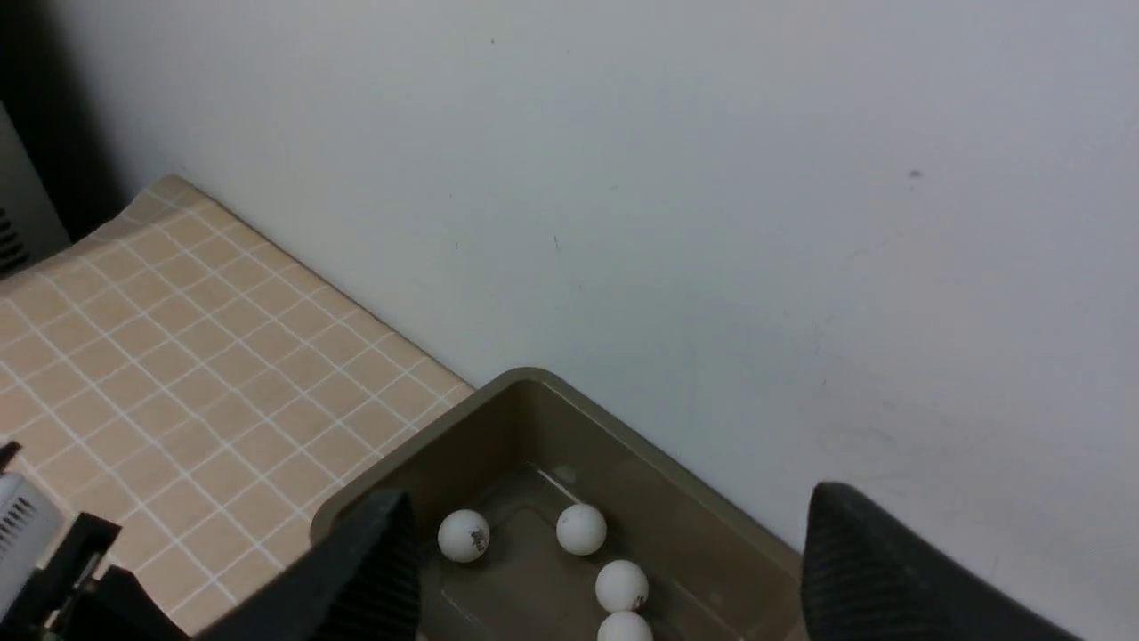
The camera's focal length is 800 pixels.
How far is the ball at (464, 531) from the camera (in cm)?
58.9
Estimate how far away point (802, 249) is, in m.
0.429
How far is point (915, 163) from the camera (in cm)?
36.2
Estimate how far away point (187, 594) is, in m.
0.606
